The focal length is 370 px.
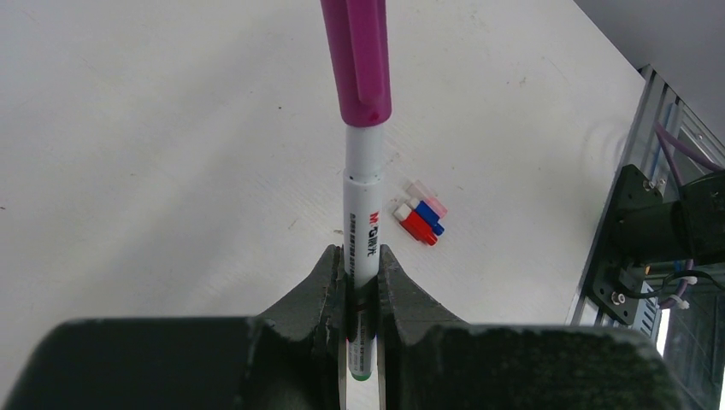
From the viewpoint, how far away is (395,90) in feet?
1.111

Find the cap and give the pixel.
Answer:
[358,61]

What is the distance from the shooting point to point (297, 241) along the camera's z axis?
0.268 m

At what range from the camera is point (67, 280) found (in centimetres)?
20.8

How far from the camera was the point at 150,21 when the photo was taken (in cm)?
26.4

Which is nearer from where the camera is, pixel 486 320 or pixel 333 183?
pixel 333 183

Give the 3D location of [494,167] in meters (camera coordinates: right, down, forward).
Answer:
(0.125, -0.040, 0.366)

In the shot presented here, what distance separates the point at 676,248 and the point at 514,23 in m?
0.300

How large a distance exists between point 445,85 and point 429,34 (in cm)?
5.7

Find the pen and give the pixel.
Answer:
(362, 213)

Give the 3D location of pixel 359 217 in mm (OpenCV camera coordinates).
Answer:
(-2, 2, 90)

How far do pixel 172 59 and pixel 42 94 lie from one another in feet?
0.263

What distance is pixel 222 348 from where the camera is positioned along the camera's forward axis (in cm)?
3.3

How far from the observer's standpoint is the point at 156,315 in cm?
22.2

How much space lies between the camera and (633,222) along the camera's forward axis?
0.399 m

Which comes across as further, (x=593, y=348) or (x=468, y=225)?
(x=468, y=225)

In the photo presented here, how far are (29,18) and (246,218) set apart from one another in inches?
7.25

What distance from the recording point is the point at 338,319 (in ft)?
0.288

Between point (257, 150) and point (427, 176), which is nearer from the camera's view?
point (257, 150)
